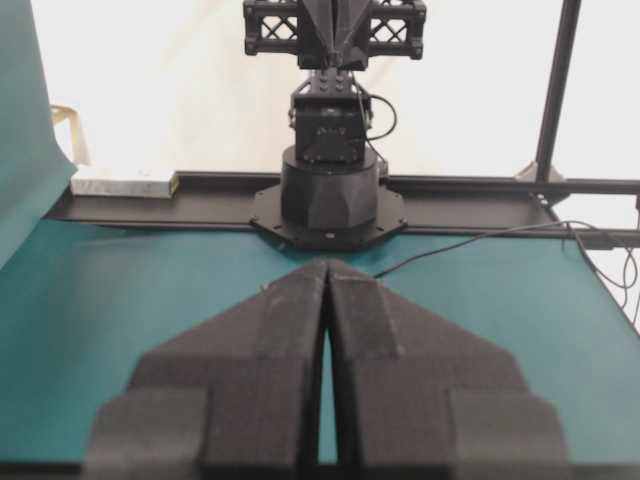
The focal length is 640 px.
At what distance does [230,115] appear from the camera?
1.14m

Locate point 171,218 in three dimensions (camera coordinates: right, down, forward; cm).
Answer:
(-17.3, -2.3, 79.2)

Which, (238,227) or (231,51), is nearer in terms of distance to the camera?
(238,227)

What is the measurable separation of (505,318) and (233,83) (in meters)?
0.69

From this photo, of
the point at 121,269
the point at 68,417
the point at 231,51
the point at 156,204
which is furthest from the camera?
the point at 231,51

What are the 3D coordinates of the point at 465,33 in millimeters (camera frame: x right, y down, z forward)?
(254, -335, 1045)

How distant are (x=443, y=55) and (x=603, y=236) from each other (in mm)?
448

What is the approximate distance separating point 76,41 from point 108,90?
9.7cm

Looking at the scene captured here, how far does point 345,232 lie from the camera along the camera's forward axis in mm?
746

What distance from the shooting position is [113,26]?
1.09m

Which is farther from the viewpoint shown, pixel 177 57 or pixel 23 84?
pixel 177 57

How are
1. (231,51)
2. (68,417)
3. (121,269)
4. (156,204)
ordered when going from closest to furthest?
(68,417) < (121,269) < (156,204) < (231,51)

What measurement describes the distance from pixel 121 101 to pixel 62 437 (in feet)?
2.61

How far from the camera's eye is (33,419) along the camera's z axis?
1.624ft

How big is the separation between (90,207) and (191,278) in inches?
9.34

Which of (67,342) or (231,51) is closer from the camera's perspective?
(67,342)

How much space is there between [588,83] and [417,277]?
0.59 metres

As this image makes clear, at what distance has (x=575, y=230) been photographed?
0.76 meters

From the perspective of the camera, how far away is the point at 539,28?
3.402ft

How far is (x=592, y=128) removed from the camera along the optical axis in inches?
42.41

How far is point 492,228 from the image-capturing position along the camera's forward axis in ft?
2.53

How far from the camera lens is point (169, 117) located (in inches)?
45.55

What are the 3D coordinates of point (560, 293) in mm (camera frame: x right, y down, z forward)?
(251, 57, 640)
